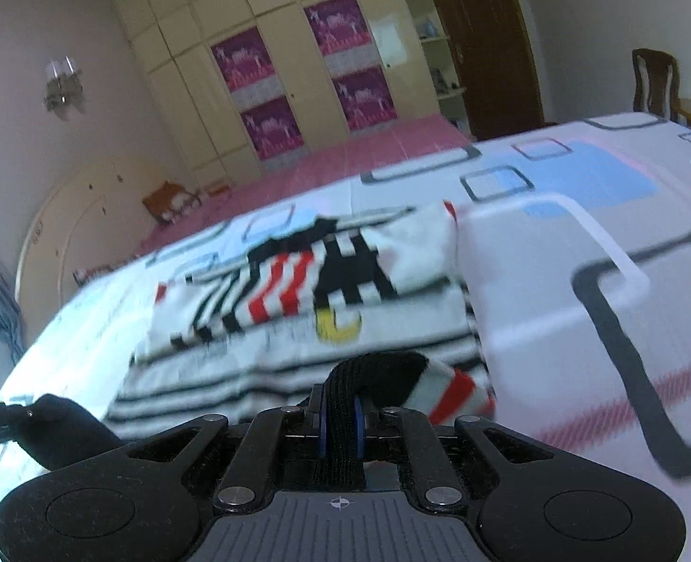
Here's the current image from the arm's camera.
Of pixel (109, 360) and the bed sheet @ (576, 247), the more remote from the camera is pixel (109, 360).
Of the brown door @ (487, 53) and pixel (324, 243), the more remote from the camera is the brown door @ (487, 53).
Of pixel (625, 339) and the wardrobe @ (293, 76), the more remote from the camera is the wardrobe @ (293, 76).
